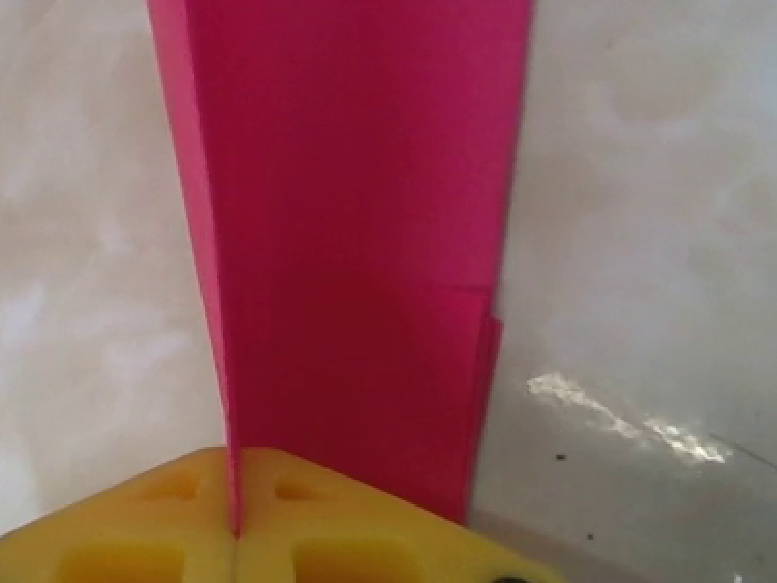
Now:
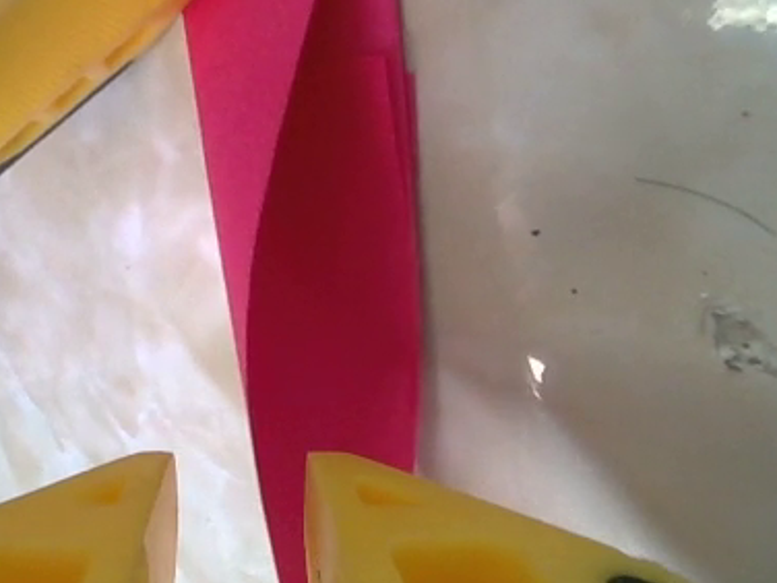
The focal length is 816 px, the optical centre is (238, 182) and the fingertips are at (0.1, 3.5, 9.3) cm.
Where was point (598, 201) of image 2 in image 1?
[650, 443]
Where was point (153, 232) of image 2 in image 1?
[49, 323]
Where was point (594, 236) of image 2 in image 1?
[633, 480]
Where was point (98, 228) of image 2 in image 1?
out of view
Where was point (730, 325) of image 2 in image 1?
out of view
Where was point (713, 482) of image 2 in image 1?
out of view
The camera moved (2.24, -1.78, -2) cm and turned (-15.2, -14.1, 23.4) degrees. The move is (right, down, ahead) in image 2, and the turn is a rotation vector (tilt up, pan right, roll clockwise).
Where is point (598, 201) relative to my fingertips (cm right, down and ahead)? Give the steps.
In image 1: (650, 443)
Lens distortion: small
Corrected for the turn = (650, 443) rotated by (15.2, 14.1, -23.4) degrees = (967, -7)
Disparity in x = 967 - 598 = 369 px
Pixels from centre = 967 - 238 = 729 px
Depth = (focal length × move right - pixels from centre × move ahead) / disparity = (816 × 2.24 - 729 × (-2)) / 369 = (1827.84 - (-1458)) / 369 = 3285.84 / 369 = 8.9 cm
Right of the camera = (x - centre x) × depth / focal length = (598 - 238) × 8.9 / 816 = 3.9 cm
Down from the camera = (y - centre y) × depth / focal length = (201 - 182) × 8.9 / 816 = 0.2 cm
Offset = (right, down, depth) - fingertips = (3.9, 0.2, 8.9) - (0.1, 3.5, 9.3) = (3.8, -3.3, -0.4) cm
Between the fingers? no
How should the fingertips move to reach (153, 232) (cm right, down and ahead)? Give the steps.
In image 1: (49, 323)
Lens distortion: small
Corrected for the turn = (49, 323) rotated by (15.2, 14.1, -23.4) degrees = (276, 130)
Disparity in x = 276 - 153 = 123 px
Pixels from centre = 276 - 238 = 38 px
Depth = (focal length × move right - pixels from centre × move ahead) / disparity = (816 × 2.24 - 38 × (-2)) / 123 = (1827.84 - (-76)) / 123 = 1903.84 / 123 = 15.5 cm
Right of the camera = (x - centre x) × depth / focal length = (153 - 238) × 15.5 / 816 = -1.6 cm
Down from the camera = (y - centre y) × depth / focal length = (232 - 182) × 15.5 / 816 = 0.9 cm
Offset = (right, down, depth) - fingertips = (-1.6, 0.9, 15.5) - (0.1, 3.5, 9.3) = (-1.7, -2.6, 6.2) cm
Between the fingers? no
